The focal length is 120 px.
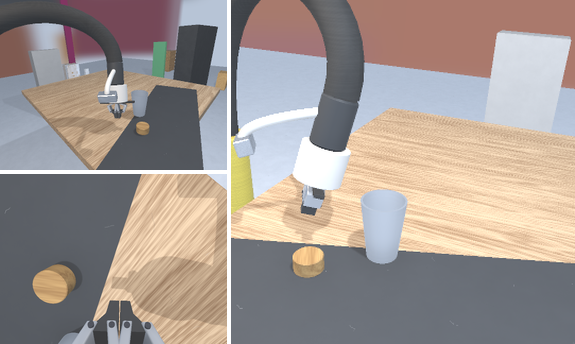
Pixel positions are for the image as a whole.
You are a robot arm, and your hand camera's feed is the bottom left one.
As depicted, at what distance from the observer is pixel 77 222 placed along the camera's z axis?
0.468 ft

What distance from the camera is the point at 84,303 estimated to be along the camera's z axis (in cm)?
17.3

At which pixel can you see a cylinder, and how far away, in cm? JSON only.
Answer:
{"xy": [54, 284], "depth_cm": 14.4}

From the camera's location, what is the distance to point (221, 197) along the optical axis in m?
0.11

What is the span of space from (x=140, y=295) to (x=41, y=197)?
0.17 metres

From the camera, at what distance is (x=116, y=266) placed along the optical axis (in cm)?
15.1

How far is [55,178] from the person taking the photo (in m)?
0.13

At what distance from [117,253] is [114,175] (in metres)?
0.09

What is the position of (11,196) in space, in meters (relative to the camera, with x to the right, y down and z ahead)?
(-0.119, -0.074, 0.146)

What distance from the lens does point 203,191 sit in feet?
0.37

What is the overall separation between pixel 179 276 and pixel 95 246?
0.11 meters

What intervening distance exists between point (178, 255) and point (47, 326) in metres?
0.21

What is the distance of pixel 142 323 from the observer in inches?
3.59

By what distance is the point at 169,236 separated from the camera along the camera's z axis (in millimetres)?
131

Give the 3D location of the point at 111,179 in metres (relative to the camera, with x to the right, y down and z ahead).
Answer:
(-0.002, -0.085, 0.124)
